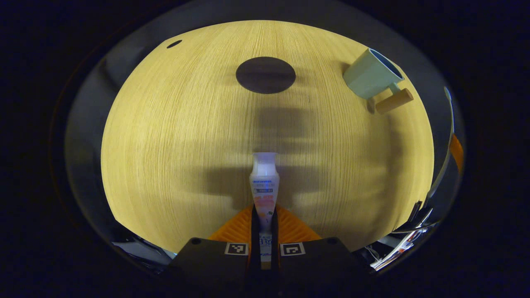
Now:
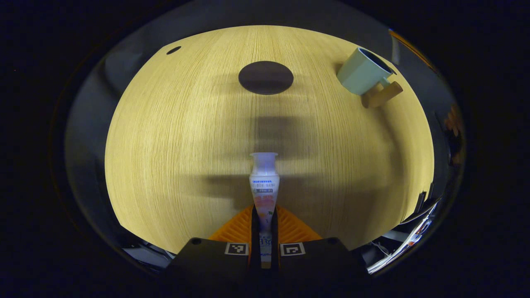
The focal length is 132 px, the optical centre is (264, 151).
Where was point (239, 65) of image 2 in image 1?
[239, 60]
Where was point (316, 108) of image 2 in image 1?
[318, 110]
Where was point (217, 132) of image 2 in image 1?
[209, 132]
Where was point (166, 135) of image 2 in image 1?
[159, 132]
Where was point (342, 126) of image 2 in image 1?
[344, 131]
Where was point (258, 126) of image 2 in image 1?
[254, 126]
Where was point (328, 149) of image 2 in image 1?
[327, 156]
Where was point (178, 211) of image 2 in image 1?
[169, 210]
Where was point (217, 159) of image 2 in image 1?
[208, 160]
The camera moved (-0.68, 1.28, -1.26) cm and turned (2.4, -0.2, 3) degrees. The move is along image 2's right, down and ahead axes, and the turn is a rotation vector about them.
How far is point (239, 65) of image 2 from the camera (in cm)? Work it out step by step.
Same point in image 1: (239, 60)
Lens distortion: too large to triangulate
Estimated depth ≈ 19.7 cm
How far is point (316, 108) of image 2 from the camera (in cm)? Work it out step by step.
Same point in image 1: (318, 110)
Lens distortion: too large to triangulate
Estimated depth ≈ 19.0 cm
